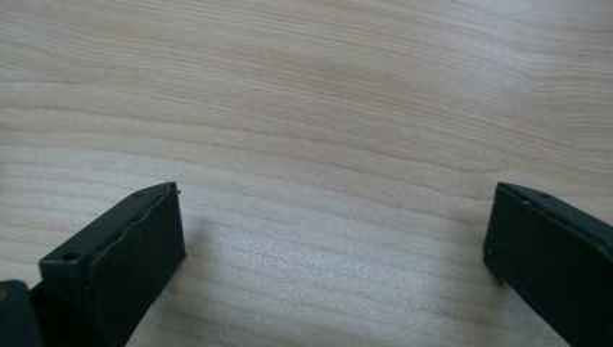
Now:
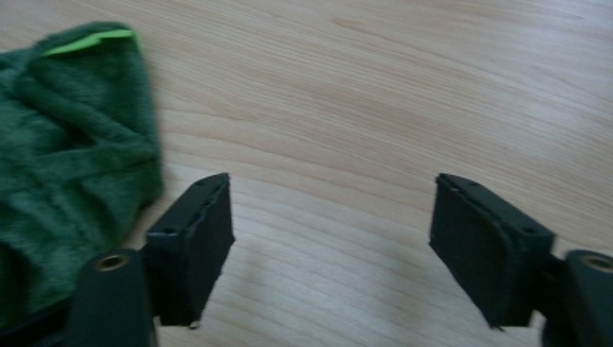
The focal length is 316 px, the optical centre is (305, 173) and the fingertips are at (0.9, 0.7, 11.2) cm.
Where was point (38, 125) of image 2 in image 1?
out of view
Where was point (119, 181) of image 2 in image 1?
out of view
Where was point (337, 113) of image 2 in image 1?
[198, 62]
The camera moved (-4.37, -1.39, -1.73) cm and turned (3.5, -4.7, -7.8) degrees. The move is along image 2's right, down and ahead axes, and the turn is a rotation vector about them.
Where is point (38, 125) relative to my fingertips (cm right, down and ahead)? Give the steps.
Same point in image 1: out of view, so can't triangulate
Depth ≈ 13.3 cm
Right of the camera ≈ -11.4 cm
Down from the camera ≈ -2.1 cm
From the fingertips = (right, down, depth) − fingertips = (-11.4, -2.1, 13.3) − (0.9, 0.7, 11.2) = (-12.3, -2.8, 2.1) cm
Would the fingertips close on that exact spot? no
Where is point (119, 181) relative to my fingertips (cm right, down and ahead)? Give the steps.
Same point in image 1: out of view, so can't triangulate
Depth ≈ 12.4 cm
Right of the camera = (x − centre x) × depth / focal length = (119 − 305) × 12.4 / 316 = -7.3 cm
Down from the camera = (y − centre y) × depth / focal length = (181 − 173) × 12.4 / 316 = 0.3 cm
From the fingertips = (right, down, depth) − fingertips = (-7.3, 0.3, 12.4) − (0.9, 0.7, 11.2) = (-8.2, -0.4, 1.2) cm
Would the fingertips close on that exact spot? no
